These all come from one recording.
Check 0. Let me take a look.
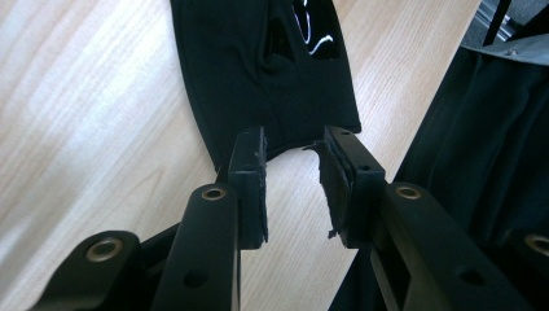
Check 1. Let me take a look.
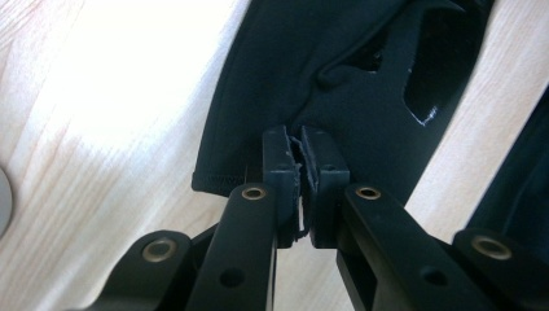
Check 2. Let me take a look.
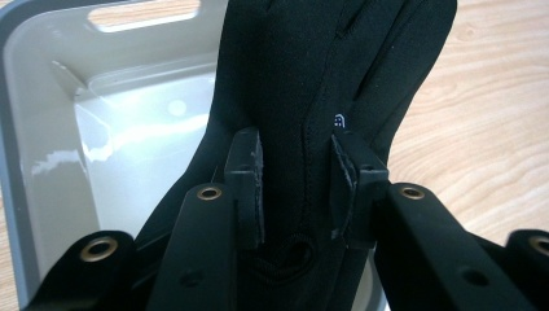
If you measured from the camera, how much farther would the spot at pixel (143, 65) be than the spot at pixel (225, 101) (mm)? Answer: approximately 149 mm
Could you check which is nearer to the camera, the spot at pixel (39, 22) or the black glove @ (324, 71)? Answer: the black glove @ (324, 71)
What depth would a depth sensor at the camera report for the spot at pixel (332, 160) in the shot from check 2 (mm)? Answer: approximately 99 mm
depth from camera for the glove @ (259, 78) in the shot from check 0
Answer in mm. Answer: approximately 165 mm
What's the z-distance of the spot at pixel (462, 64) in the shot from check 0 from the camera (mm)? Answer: approximately 212 mm
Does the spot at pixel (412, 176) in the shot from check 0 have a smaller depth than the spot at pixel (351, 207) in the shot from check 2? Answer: no
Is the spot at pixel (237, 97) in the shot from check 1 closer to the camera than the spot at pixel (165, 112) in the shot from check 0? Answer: yes
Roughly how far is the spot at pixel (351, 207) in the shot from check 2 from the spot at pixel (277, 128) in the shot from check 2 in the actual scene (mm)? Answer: approximately 38 mm
